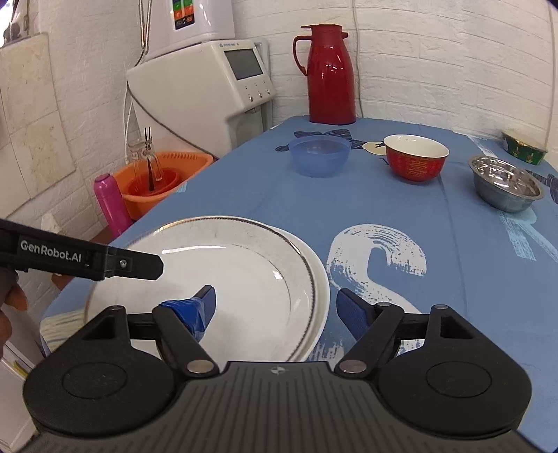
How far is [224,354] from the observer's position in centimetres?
14.9

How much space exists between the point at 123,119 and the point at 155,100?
222mm

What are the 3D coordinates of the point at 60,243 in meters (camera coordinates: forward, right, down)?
(0.090, -0.102, 0.008)

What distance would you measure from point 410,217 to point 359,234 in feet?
0.253

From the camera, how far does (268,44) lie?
0.697m

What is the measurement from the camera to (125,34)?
660 mm

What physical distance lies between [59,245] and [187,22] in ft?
2.465

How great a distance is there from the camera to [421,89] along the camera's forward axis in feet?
1.967

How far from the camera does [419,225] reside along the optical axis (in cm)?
28.0

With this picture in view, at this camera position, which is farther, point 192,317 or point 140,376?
point 192,317

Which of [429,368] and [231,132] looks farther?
[231,132]

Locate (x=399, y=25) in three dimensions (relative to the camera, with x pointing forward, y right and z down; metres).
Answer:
(0.513, 0.342, -0.571)

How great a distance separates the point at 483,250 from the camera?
22.9cm

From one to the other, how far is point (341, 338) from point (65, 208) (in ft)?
3.042

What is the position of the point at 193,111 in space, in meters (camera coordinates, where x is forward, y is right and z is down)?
(0.684, -0.251, -0.340)

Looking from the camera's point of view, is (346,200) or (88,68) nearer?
(346,200)

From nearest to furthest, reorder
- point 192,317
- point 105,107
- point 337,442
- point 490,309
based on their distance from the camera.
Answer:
point 337,442 → point 192,317 → point 490,309 → point 105,107

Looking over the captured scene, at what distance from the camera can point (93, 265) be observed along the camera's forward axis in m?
0.106

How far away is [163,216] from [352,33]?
71.0 centimetres

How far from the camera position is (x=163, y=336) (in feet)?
0.223

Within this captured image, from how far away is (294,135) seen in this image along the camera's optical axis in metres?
0.604

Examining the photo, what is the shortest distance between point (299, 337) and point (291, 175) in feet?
1.034

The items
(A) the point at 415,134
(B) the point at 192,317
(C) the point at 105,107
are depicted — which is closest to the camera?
(B) the point at 192,317
